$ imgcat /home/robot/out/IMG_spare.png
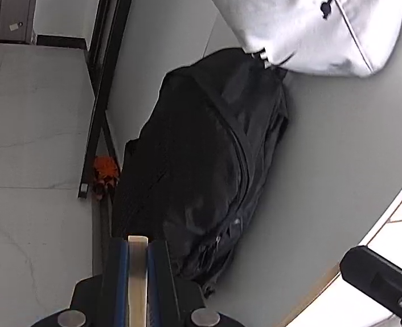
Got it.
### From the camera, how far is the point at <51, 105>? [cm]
around 157.2 cm

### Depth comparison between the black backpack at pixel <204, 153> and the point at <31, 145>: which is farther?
the point at <31, 145>

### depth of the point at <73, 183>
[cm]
around 121.9 cm

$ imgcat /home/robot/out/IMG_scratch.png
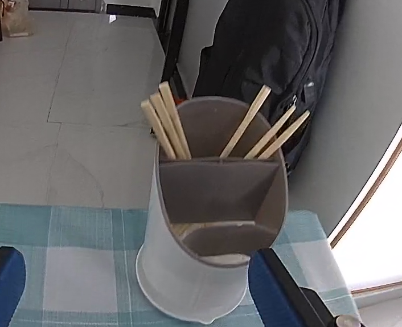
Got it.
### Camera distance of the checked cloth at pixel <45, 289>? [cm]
around 29.6 cm

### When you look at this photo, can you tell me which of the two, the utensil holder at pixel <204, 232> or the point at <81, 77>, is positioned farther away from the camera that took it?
the point at <81, 77>

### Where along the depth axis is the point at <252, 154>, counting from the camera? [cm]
around 30.3 cm

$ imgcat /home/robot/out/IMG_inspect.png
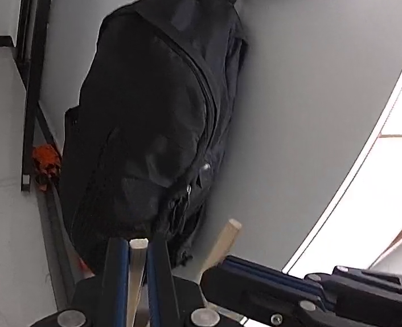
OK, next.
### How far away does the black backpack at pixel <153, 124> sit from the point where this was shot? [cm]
around 39.6 cm

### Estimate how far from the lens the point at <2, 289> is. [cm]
around 73.1 cm

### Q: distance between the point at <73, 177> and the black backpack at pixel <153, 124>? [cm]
around 25.1 cm

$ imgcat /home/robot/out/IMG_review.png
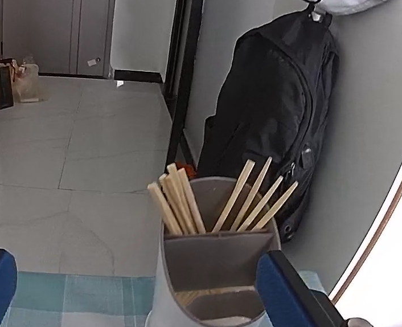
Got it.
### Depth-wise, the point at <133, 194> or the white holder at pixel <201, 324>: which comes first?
the white holder at pixel <201, 324>

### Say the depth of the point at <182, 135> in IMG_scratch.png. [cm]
around 28.0 cm

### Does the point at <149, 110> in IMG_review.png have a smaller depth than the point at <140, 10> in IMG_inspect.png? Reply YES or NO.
NO

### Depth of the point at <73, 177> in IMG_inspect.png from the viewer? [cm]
around 57.4 cm

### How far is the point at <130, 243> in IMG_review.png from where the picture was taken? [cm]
around 106.3 cm

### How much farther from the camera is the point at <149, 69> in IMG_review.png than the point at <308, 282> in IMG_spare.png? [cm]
206.2 cm

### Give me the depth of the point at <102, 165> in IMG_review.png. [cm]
around 142.2 cm

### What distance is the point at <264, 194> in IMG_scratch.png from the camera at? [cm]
around 30.9 cm

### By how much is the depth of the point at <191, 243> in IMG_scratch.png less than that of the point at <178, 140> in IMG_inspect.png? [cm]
13.1 cm

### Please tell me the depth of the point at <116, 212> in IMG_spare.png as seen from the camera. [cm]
around 71.4 cm

